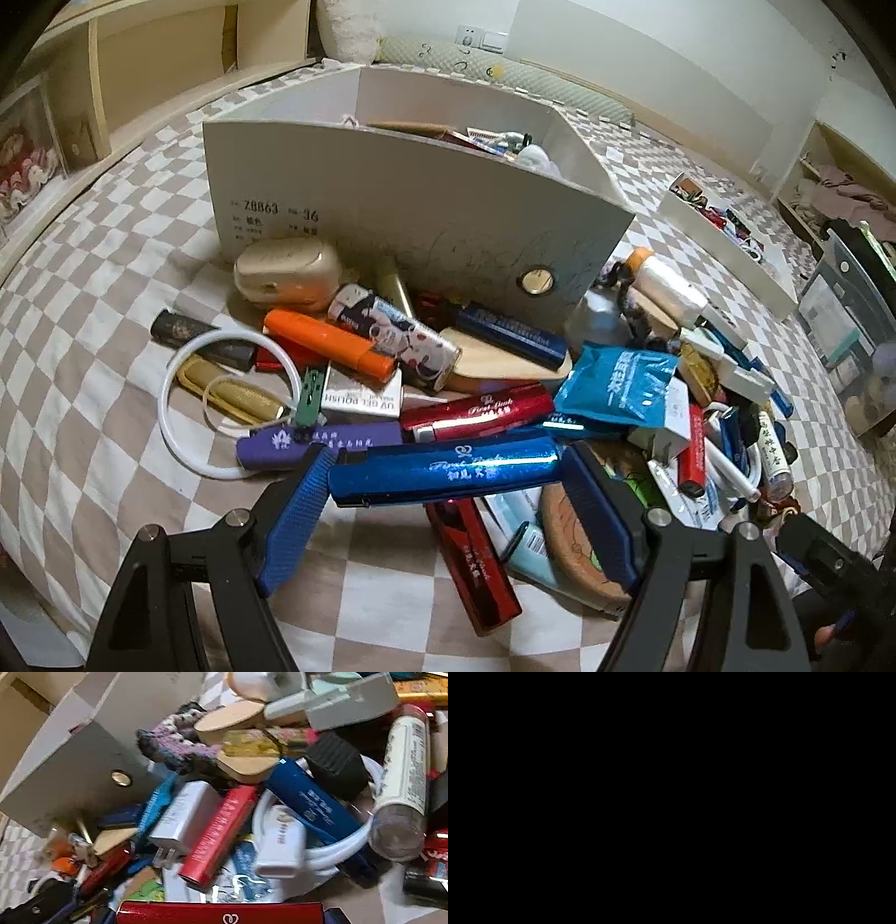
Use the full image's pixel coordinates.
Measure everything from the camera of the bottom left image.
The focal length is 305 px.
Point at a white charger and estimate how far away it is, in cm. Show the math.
Pixel: (183, 813)
Edge pixels: (154, 866), (209, 784)
Apparent span = √((209 - 154)² + (866 - 784)²) = 99 px
Actual span ≈ 6.6 cm
Distance = focal length × actual span / apparent span = 305 × 6.6 / 99 = 20.3 cm
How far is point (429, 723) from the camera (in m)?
0.146
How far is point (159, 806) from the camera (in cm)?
21.2
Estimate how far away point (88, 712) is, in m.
0.540
